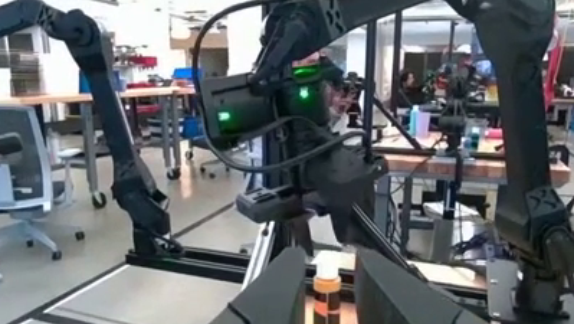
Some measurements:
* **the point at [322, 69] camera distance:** 49 centimeters
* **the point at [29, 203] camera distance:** 292 centimeters
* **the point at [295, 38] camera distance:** 47 centimeters
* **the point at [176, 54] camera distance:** 537 centimeters
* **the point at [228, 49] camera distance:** 546 centimeters
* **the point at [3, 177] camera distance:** 289 centimeters
